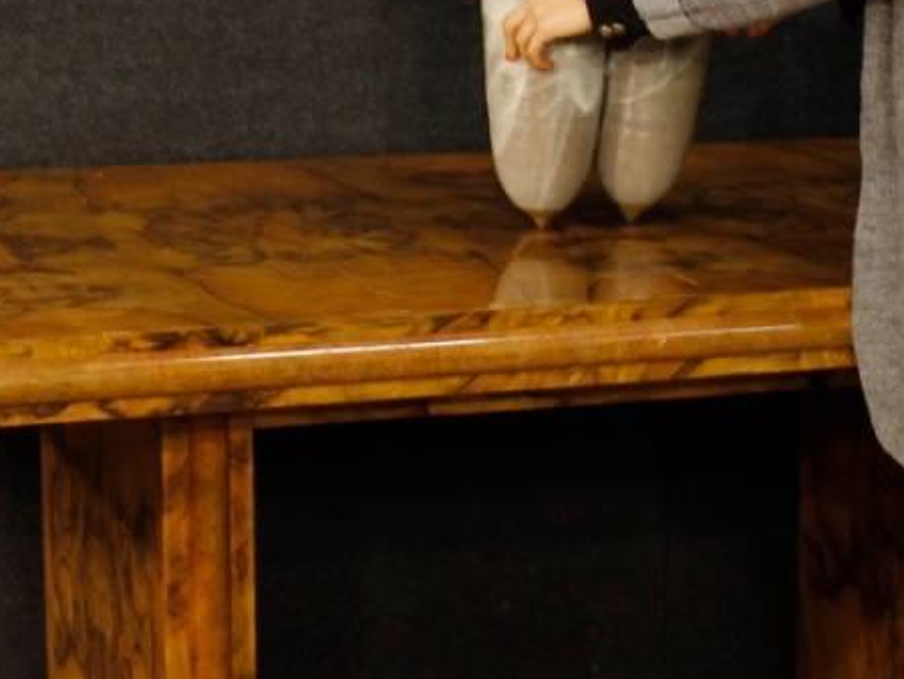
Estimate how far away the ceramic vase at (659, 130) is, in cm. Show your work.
Opposite edges: (650, 41), (631, 221)
True size ~ 17.3 cm
Size in the image = sqrt((650 - 631)**2 + (221 - 41)**2) = 181 px
Focal length ~ 3040 px
Distance from the camera = focal length * true size / size in the image = 3040 * 17.3 / 181 = 290.6 cm
